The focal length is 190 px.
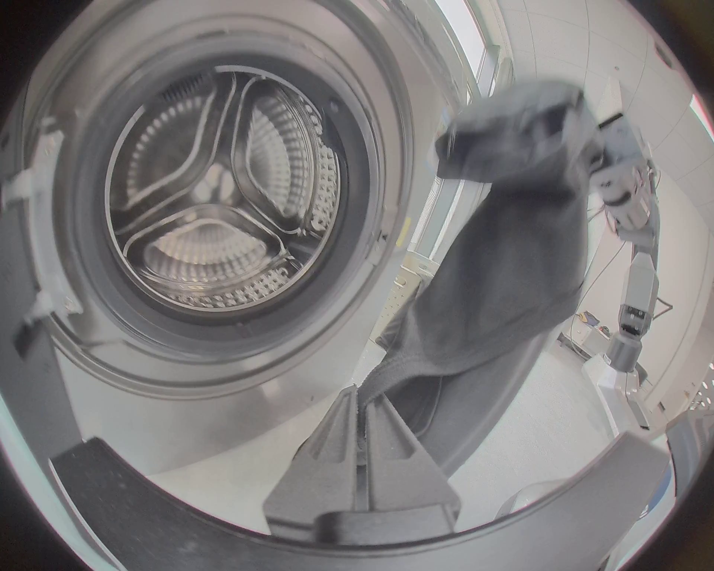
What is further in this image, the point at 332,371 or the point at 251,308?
the point at 332,371

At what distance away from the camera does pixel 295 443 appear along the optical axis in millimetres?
363

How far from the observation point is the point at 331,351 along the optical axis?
366 millimetres

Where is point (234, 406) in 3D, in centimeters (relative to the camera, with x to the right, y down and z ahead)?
(-18.8, 18.7, 23.7)

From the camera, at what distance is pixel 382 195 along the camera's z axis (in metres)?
0.26

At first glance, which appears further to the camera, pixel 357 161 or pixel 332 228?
pixel 332 228

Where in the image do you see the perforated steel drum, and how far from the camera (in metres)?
(222,192), 0.324 metres

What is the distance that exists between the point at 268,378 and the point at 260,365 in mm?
39

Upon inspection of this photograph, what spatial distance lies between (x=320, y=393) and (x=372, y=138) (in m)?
0.52

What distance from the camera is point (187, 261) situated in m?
0.34

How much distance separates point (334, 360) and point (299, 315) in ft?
0.59

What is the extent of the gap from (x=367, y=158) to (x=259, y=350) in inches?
10.87

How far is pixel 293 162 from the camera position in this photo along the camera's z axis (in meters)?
0.41

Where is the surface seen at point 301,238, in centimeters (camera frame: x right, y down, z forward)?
(-15.2, -13.2, 51.8)

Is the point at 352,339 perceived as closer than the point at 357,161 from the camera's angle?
No

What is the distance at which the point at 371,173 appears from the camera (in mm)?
217

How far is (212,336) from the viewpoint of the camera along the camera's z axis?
7.58 inches

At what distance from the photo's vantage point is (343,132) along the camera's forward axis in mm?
186
